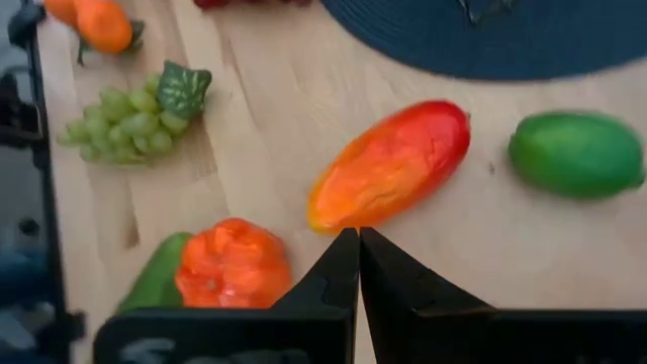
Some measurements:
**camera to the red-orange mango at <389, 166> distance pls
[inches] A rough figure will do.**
7 inches

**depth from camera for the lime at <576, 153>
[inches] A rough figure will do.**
7 inches

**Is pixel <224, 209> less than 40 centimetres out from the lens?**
Yes

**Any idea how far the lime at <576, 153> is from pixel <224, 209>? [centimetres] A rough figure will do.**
24 centimetres

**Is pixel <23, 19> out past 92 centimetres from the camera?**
No

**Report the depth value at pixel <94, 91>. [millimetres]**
348 millimetres

